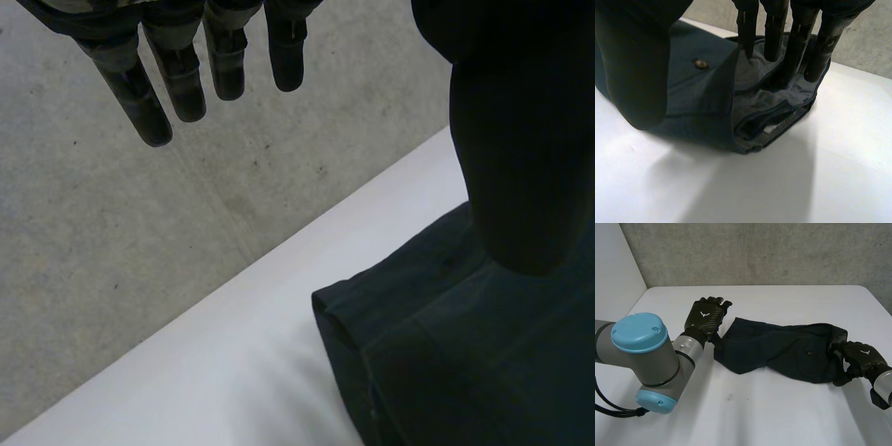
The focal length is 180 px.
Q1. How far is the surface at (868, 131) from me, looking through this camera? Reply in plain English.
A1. 25.4 cm or so.

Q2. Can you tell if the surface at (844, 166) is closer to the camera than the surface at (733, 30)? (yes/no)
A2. Yes

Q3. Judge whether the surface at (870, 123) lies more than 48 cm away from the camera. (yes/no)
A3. No

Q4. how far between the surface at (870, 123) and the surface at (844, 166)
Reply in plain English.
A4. They're about 11.6 cm apart.

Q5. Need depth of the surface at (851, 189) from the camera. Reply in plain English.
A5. Roughly 17.7 cm.

